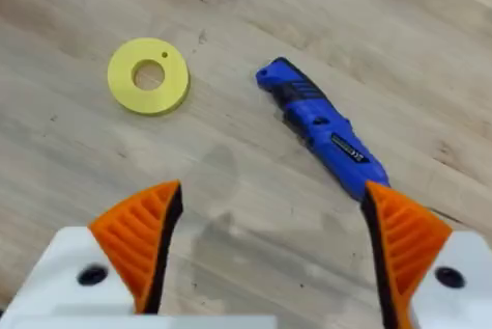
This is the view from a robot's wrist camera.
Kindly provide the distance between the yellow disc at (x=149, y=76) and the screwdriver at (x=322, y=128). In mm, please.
209 mm

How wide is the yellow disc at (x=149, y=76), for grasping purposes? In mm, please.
89 mm

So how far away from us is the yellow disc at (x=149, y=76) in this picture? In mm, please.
443 mm

